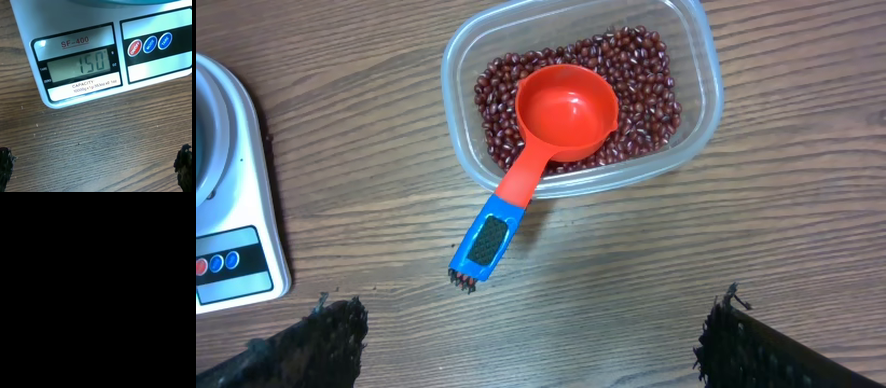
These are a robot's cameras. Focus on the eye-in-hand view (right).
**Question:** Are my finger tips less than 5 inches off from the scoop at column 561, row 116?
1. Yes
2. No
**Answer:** 2

